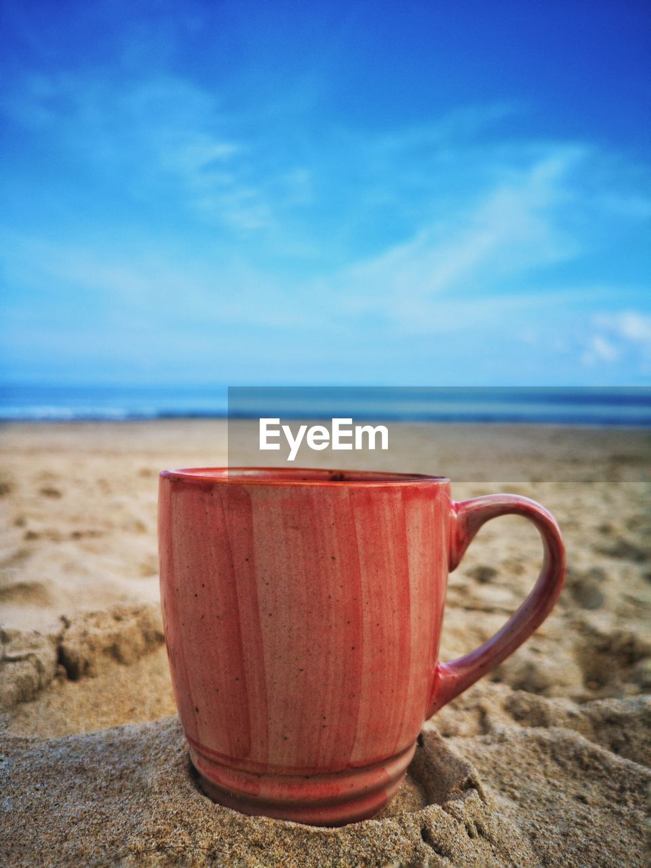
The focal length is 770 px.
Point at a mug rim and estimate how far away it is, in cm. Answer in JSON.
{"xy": [295, 475], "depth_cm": 25.9}
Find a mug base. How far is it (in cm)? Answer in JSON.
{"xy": [304, 790], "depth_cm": 20.2}
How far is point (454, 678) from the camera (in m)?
0.230
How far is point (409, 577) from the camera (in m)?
0.202
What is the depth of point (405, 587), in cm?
20.1
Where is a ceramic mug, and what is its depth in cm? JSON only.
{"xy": [319, 628], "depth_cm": 19.3}
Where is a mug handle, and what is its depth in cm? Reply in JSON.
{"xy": [524, 614], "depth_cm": 23.7}
